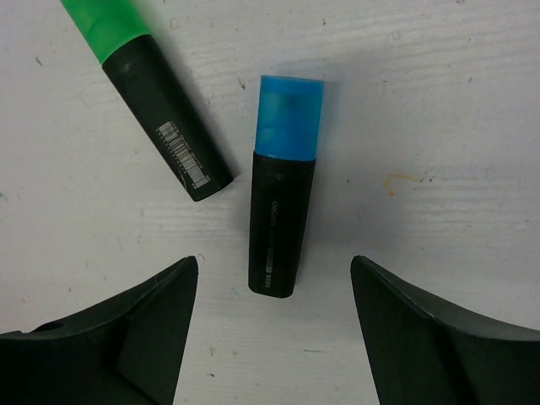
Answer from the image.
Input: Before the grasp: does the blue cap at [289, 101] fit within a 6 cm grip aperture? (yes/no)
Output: Yes.
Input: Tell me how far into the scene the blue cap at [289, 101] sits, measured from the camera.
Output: Maybe 12.9 cm.
